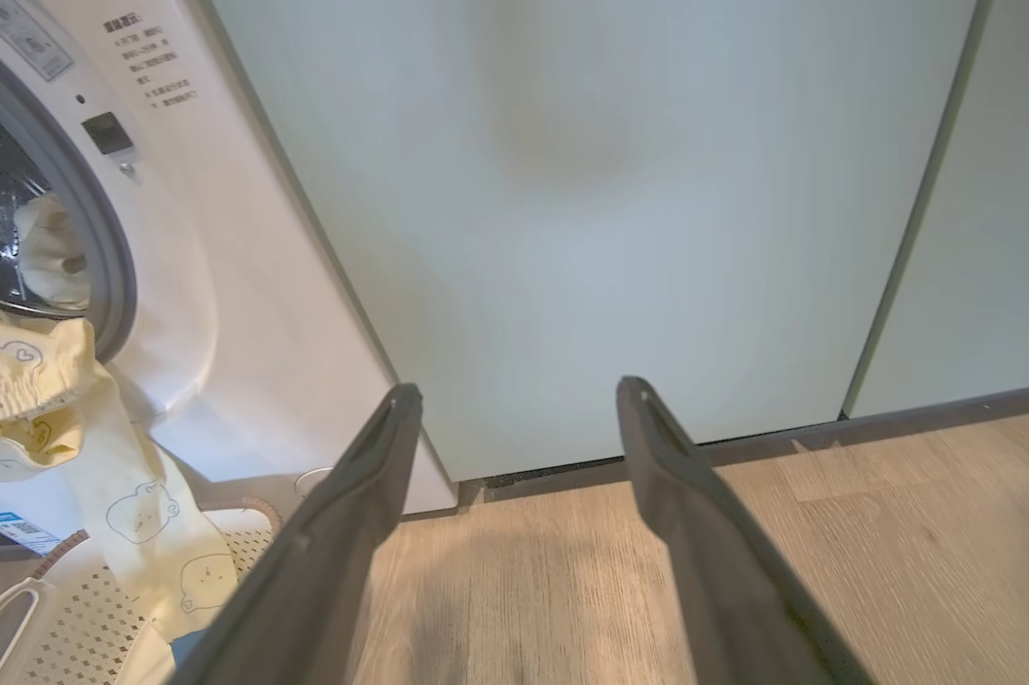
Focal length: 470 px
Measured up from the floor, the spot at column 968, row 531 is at 0.0 centimetres.
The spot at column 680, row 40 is 46.9 centimetres above the floor.
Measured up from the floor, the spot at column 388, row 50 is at 49.6 centimetres.
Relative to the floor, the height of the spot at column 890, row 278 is 26.9 centimetres.
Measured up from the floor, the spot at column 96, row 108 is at 50.5 centimetres.
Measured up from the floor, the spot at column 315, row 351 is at 30.0 centimetres.
